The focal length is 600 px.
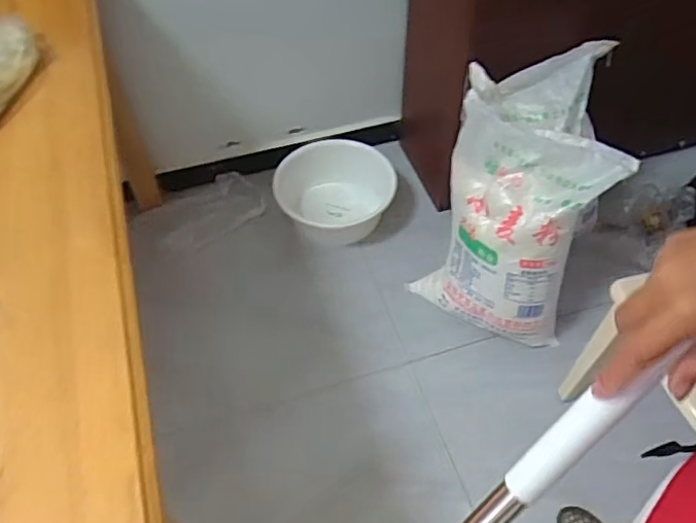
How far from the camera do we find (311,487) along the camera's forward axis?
4.364 feet

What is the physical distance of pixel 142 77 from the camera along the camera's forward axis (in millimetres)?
1620

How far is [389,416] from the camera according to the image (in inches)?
57.90

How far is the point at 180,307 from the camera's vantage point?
1.606 m

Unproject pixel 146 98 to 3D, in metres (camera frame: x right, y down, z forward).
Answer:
(-0.565, -0.458, 1.679)

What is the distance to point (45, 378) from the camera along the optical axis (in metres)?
0.684

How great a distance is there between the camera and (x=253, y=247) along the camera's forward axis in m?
1.774

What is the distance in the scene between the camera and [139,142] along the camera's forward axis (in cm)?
179.3

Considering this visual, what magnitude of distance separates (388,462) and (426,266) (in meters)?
0.603

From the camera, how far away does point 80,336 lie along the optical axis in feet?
2.355

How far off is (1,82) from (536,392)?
1.295m

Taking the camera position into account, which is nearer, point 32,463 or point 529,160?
point 32,463

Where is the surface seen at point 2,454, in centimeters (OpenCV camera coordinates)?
(-36.1, 20.2, 62.5)

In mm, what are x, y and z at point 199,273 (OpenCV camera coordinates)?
(-421, 34, 1693)

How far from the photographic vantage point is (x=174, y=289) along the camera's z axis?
1.640m

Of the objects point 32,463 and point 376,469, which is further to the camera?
point 376,469

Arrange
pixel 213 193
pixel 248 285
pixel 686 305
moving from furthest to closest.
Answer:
pixel 213 193 > pixel 248 285 > pixel 686 305

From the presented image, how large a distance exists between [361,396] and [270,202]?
2.344 ft

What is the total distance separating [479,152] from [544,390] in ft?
1.967

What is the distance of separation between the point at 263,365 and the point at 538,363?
27.58 inches

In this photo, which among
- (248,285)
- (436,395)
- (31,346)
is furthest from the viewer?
(248,285)

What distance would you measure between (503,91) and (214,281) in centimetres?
91.9
